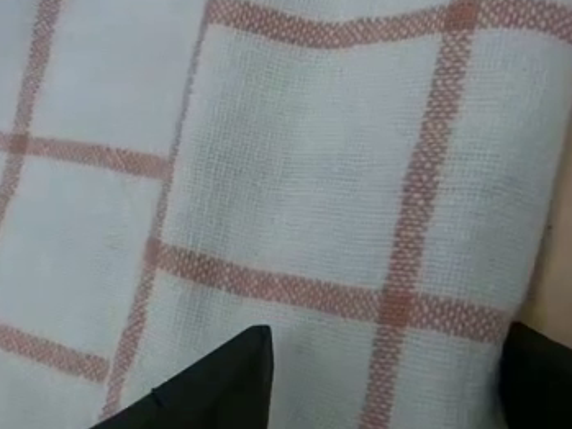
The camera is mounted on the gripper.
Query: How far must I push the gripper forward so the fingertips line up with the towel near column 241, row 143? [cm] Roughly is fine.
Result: ~3 cm
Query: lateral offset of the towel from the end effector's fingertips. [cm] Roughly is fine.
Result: Left 3 cm
